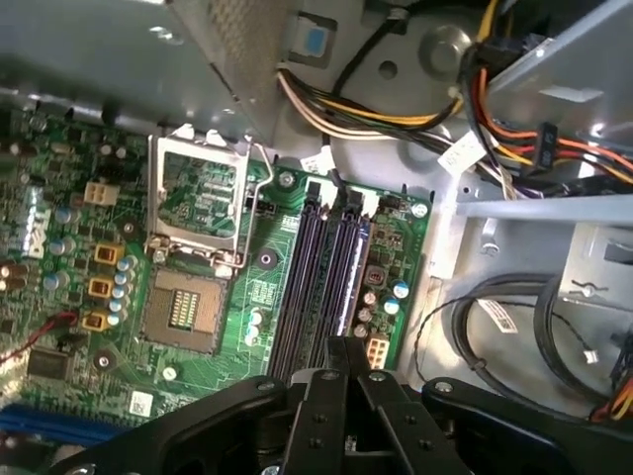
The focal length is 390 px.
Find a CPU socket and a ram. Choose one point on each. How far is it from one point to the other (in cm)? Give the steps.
CPU socket: pixel (182, 312), depth ~ 21.0 cm
Ram: pixel (355, 269), depth ~ 20.1 cm
Difference in the image plane ~ 9.5 cm
Depth difference = 21.0 - 20.1 = 0.9 cm
Straight-line distance = sqrt(difference in the image plane**2 + depth difference**2) = sqrt(9.5**2 + 0.9**2) = 9.5 cm
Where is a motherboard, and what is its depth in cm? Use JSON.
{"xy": [247, 327], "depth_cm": 20.9}
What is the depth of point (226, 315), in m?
0.211
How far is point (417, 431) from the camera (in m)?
0.083
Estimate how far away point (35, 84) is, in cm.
18.1
